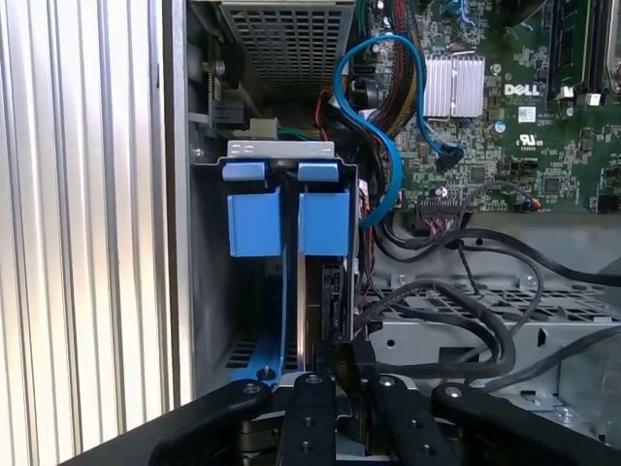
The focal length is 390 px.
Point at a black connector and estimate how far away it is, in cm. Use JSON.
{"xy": [451, 155], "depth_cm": 28.6}
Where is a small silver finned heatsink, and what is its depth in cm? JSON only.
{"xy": [456, 77], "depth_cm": 27.8}
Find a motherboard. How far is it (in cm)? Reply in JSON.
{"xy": [544, 143], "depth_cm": 28.8}
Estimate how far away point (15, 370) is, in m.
0.334
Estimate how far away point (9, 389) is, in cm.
33.6
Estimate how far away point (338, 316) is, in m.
0.170
